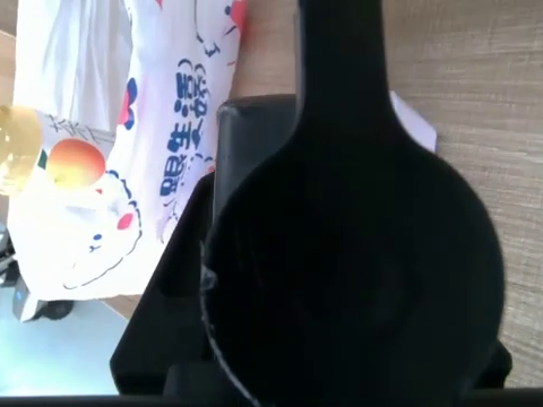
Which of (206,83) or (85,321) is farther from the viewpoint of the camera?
(85,321)

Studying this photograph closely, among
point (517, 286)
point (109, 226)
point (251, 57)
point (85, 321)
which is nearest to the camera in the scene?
point (517, 286)

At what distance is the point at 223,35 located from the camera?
29.5cm

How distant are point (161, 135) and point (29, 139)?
0.324 ft

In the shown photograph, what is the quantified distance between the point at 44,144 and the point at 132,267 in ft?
0.369

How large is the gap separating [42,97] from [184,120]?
180 mm

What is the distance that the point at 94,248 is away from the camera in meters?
0.244

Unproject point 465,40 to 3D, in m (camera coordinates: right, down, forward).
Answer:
(0.110, -0.093, 0.215)

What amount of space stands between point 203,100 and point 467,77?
0.588ft

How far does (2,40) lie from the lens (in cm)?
59.9

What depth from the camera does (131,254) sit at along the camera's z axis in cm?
27.0

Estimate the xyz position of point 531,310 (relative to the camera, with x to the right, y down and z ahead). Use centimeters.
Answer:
(11.6, 4.8, 17.2)

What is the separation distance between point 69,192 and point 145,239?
7.3cm

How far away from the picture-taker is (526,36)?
0.197m

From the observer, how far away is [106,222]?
0.239 metres

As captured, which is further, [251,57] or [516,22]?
[251,57]

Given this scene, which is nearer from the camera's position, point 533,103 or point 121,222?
point 533,103

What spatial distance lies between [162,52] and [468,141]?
0.626ft

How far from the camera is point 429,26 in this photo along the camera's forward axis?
0.229 meters

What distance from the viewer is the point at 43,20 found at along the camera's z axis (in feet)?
1.001

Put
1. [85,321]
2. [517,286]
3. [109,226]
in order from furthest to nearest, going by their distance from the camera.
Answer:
[85,321] > [109,226] > [517,286]

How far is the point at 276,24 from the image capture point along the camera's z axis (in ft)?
1.012

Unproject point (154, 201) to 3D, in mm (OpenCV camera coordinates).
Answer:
(-86, -1, 265)
